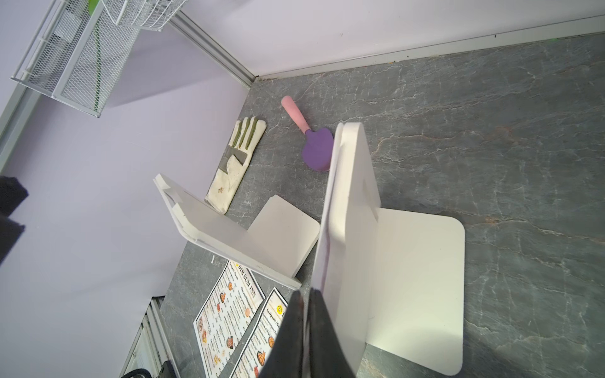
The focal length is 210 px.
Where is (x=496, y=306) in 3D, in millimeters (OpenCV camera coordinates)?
(189, 112, 207)

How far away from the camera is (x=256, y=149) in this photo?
1.787 feet

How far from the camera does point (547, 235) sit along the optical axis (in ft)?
0.655

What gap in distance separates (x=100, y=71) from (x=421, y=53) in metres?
0.551

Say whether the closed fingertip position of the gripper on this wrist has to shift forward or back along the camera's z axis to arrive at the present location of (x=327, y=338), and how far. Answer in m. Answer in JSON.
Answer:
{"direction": "back", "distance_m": 0.028}

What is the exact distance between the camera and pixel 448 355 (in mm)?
213

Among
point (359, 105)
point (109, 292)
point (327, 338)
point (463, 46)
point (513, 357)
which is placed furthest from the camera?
point (109, 292)

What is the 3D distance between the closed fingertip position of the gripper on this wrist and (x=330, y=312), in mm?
15

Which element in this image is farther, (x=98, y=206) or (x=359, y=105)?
(x=98, y=206)

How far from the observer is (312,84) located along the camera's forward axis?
0.482m

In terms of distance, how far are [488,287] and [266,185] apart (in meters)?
0.390

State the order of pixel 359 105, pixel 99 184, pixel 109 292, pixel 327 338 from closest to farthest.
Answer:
pixel 327 338 → pixel 359 105 → pixel 99 184 → pixel 109 292

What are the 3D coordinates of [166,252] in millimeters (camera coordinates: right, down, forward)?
(-413, 194, 638)

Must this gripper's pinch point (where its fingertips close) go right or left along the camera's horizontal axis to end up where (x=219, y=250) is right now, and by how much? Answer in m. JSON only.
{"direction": "left", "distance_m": 0.089}

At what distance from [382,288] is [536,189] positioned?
0.616 ft

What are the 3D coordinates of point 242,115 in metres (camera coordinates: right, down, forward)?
(-0.188, -0.196, 0.647)

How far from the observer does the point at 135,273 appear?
1.970 ft

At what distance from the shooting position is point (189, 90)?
0.599 m

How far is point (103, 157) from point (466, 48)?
2.452 feet

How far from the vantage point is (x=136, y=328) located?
2.049 feet

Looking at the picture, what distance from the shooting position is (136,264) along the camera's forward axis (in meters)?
0.597

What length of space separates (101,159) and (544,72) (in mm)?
801

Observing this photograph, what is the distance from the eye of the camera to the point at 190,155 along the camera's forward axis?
628 mm

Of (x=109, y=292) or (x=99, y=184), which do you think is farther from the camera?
(x=109, y=292)

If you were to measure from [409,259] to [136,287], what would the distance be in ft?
2.401

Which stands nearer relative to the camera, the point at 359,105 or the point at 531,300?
the point at 531,300

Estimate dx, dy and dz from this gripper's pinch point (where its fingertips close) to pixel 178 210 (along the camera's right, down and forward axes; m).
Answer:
(-0.130, -0.025, 0.123)
